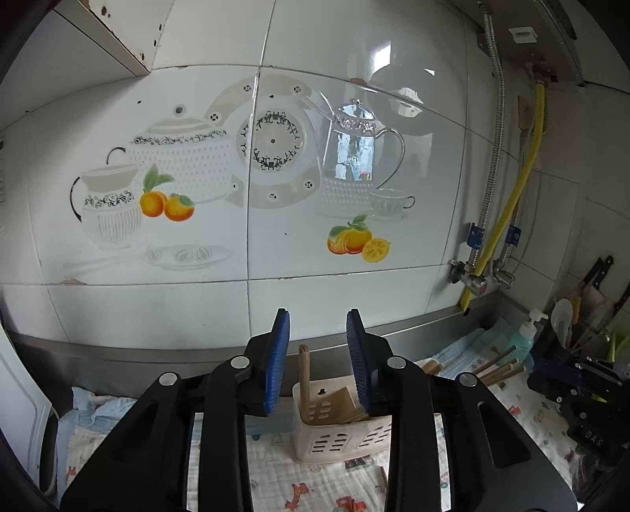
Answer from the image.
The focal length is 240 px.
Question: Given the surface at column 376, row 130 and the surface at column 319, row 59, return the one farther from the camera.
Answer: The surface at column 376, row 130

Question: From the surface at column 265, row 197, how far is the surface at column 319, row 59? A rough figure will do. Spell it out.
Answer: One hundred seventy-eight millimetres

Question: Is the surface at column 264, row 164 less than 350 millimetres out from the lens?
Answer: Yes

Question: Farther one, the surface at column 265, row 197 or the surface at column 321, row 362?
Answer: The surface at column 321, row 362

Question: Give me the range from the camera to the surface at column 151, row 113. A rough figure will do. Spell it out.
Answer: One hundred seventy-seven millimetres

